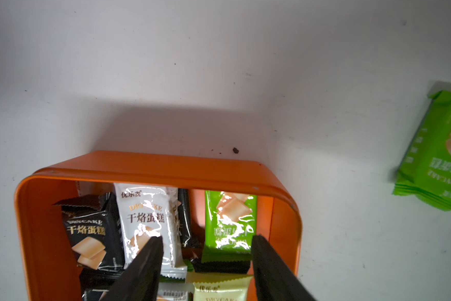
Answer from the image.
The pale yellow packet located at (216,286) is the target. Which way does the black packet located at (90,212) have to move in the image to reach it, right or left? Right.
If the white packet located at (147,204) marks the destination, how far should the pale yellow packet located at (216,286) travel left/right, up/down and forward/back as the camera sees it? Left 2.1 inches; up 2.6 inches; back 0.4 inches.
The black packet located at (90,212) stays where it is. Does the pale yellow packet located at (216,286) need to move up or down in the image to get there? Up.
